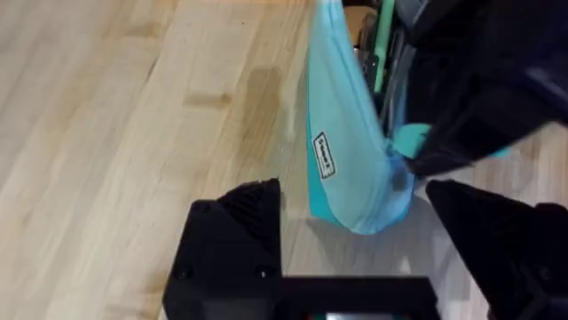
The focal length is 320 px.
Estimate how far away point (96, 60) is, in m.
0.333
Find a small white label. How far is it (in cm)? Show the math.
Position in the image: (326, 164)
Endpoints: (318, 135), (329, 176)
Apparent size = √((329 − 318)² + (176 − 135)²) = 42 px
Real size ≈ 3.2 cm
Depth = focal length × real size ÷ apparent size = 320 × 3.2 ÷ 42 = 24.4 cm
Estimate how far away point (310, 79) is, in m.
0.249
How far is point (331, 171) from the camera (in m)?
0.234
